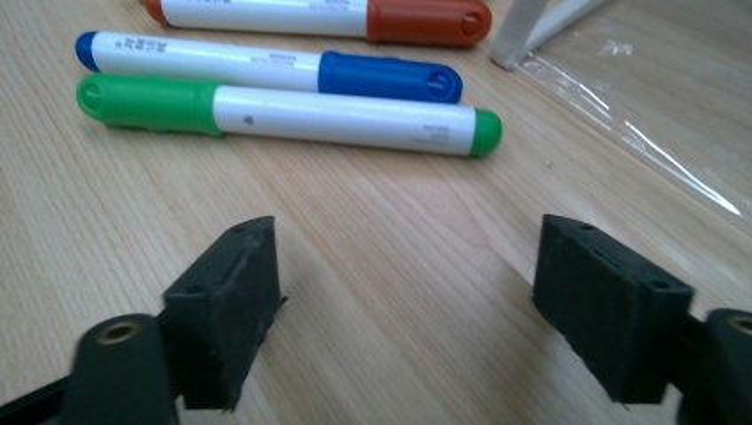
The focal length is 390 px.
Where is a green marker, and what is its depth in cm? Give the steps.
Position in the image: (158, 103)
Edge pixels: (78, 96), (500, 133)
Span in pixels = √((500 - 78)² + (133 - 96)²) = 424 px
Actual span ≈ 13.5 cm
Distance = focal length × actual span / span in pixels = 390 × 13.5 / 424 = 12.4 cm
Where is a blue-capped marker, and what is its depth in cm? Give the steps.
Position in the image: (332, 73)
Edge pixels: (76, 50), (461, 84)
Span in pixels = √((461 - 76)² + (84 - 50)²) = 386 px
Actual span ≈ 13.3 cm
Distance = focal length × actual span / span in pixels = 390 × 13.3 / 386 = 13.4 cm
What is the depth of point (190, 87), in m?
0.122
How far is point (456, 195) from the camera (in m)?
0.120
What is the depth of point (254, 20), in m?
0.147
